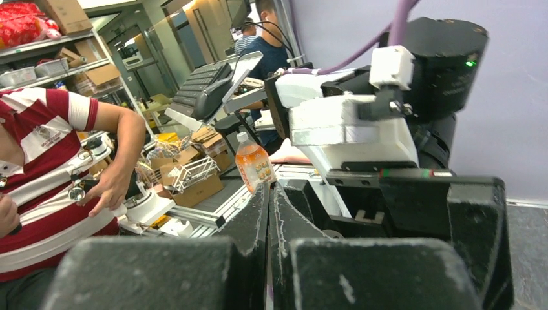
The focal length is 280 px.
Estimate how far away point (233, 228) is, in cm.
8.5
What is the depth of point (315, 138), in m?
0.152
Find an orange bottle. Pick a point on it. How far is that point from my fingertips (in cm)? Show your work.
Where the fingertips would meet: at (269, 187), depth ≈ 15.0 cm
Orange bottle: at (254, 164), depth ≈ 77.6 cm
Forward = object depth - fingertip depth = 77.6 - 15.0 = 62.6 cm
Right of the fingertips ≈ -4.9 cm
Down from the fingertips ≈ 0.7 cm
Straight-line distance = sqrt(forward^2 + right^2 + down^2) = sqrt(62.6^2 + (-4.9)^2 + 0.7^2) = 62.8 cm
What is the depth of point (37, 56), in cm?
236.9
